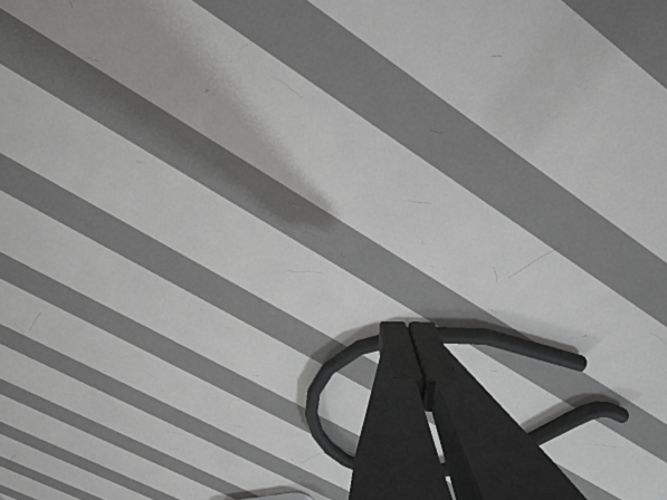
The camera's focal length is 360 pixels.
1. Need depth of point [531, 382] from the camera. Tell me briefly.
The estimated depth of point [531, 382] from the camera is 144mm.
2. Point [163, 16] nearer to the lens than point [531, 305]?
Yes
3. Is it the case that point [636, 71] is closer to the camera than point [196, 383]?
Yes
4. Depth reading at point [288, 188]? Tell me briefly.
Relative to the camera, point [288, 188] sits at a depth of 119mm.
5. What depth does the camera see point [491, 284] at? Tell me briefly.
From where the picture was taken, point [491, 284] is about 125mm away.
